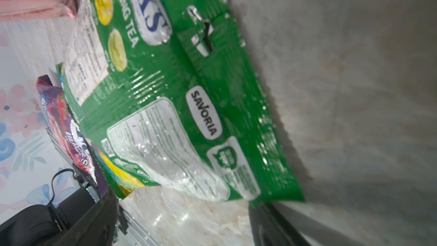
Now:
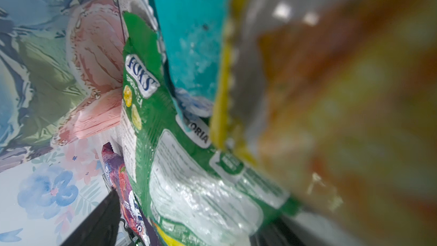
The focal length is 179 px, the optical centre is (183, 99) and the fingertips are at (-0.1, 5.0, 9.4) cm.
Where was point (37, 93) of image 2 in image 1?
out of view
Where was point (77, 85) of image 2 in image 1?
out of view
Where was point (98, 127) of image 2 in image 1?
[12, 5]
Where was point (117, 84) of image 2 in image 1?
out of view
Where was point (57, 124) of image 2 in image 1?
out of view
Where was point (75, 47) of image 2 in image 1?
out of view
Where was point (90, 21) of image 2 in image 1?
out of view
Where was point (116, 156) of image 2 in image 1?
[55, 87]
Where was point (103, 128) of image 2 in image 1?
[23, 14]
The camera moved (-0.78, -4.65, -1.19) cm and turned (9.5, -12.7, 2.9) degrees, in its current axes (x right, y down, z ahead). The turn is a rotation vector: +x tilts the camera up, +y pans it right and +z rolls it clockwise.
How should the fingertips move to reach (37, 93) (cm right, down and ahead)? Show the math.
Same point in image 1: out of view, so can't triangulate
Depth by eye ≈ 10.1 cm
Right of the camera = (x − centre x) × depth / focal length = (37 − 183) × 10.1 / 179 = -8.2 cm
Down from the camera = (y − centre y) × depth / focal length = (93 − 99) × 10.1 / 179 = -0.3 cm
From the fingertips = (right, down, depth) − fingertips = (-8.2, -0.3, 10.1) − (-0.1, 5.0, 9.4) = (-8.1, -5.3, 0.7) cm
Is that point where the fingertips would close? no
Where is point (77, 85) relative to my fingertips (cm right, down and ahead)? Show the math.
Same point in image 1: out of view, so can't triangulate
Depth by eye ≈ 11.7 cm
Right of the camera = (x − centre x) × depth / focal length = (77 − 183) × 11.7 / 179 = -6.9 cm
Down from the camera = (y − centre y) × depth / focal length = (85 − 99) × 11.7 / 179 = -0.9 cm
From the fingertips = (right, down, depth) − fingertips = (-6.9, -0.9, 11.7) − (-0.1, 5.0, 9.4) = (-6.8, -5.9, 2.3) cm
Is that point where the fingertips would close? no
